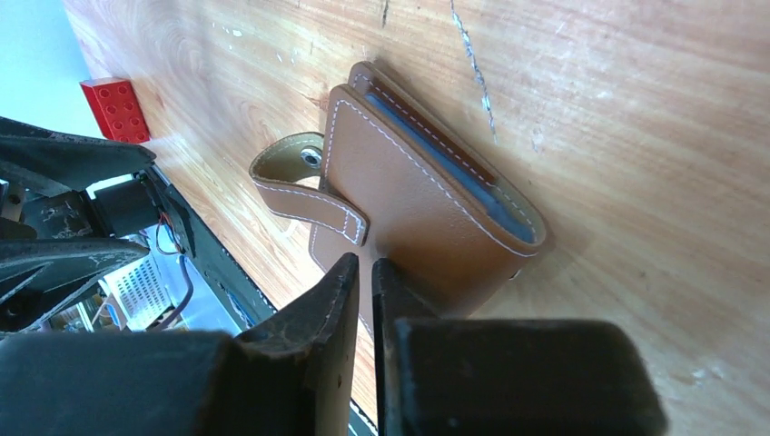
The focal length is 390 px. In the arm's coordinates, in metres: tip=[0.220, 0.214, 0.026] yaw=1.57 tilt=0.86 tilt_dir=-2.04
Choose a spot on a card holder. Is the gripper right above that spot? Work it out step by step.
Card holder: at (412, 203)
Spot straight below the gripper: (393, 247)
Error right in the image ≈ 0.024 m
Error up in the image ≈ 0.035 m
Image right, in the arm's axes = (cos(yaw), sin(yaw)) = (cos(1.57), sin(1.57)) = (0.001, 1.000)
Image up, in the arm's axes = (-sin(yaw), cos(yaw)) = (-1.000, 0.001)
Move = error right * image right + error up * image up = 0.024 * (0.001, 1.000) + 0.035 * (-1.000, 0.001) = (-0.035, 0.024) m
Goal = tip + move = (0.220, 0.214) + (-0.035, 0.024) = (0.185, 0.238) m
Length of the move = sqrt((-0.035)^2 + 0.024^2) = 0.042 m
Lined up (within 0.02 m)? 0.042 >= 0.02, so no
